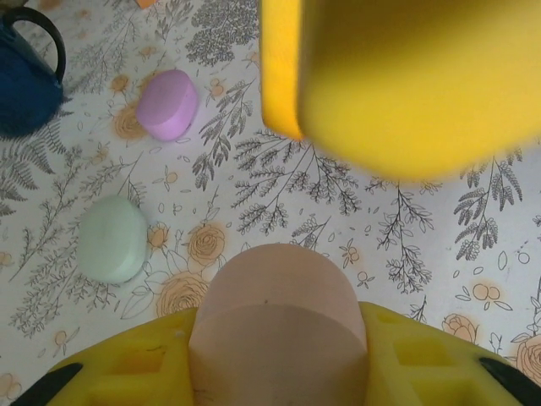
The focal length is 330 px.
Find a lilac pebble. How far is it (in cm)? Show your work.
Pixel: (167, 116)
Edge pixels: (149, 133), (188, 75)
Size in pixels = √((188 - 149)² + (133 - 75)²) = 70 px
True size ≈ 5.7 cm
Distance from the camera = focal length × true size / size in pixels = 330 × 5.7 / 70 = 26.9 cm
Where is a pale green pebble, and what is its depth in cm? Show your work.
Pixel: (112, 239)
Edge pixels: (108, 283), (118, 196)
Size in pixels = √((118 - 108)² + (283 - 196)²) = 88 px
True size ≈ 5.9 cm
Distance from the camera = focal length × true size / size in pixels = 330 × 5.9 / 88 = 22.1 cm
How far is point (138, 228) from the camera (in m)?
0.221
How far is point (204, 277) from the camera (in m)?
0.217
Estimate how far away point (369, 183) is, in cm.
22.3
